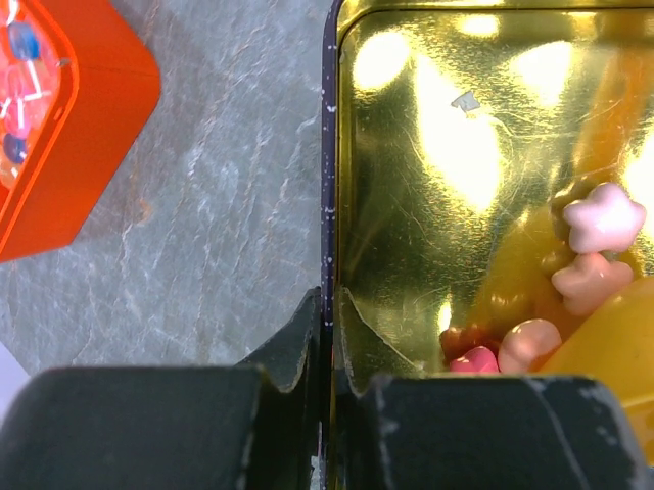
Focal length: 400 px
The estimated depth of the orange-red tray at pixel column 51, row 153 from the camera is 21.4 cm.
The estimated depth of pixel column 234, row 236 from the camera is 24.3 cm.
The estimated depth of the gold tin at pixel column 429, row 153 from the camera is 16.7 cm.
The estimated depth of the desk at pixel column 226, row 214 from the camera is 24.2 cm.
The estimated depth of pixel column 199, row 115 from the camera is 23.1 cm.
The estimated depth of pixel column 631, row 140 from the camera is 14.8 cm.
